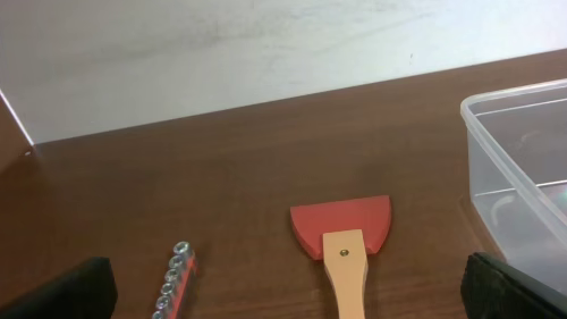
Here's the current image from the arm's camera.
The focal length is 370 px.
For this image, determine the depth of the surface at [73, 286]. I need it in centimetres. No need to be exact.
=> About 8 cm.
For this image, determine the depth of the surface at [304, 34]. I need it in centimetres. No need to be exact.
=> About 57 cm.
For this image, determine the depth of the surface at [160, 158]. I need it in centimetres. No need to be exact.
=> About 54 cm.
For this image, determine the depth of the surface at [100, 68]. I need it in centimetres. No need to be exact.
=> About 62 cm.
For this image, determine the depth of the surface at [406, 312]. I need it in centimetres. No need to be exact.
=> About 26 cm.
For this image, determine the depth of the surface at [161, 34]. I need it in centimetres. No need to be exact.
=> About 59 cm.
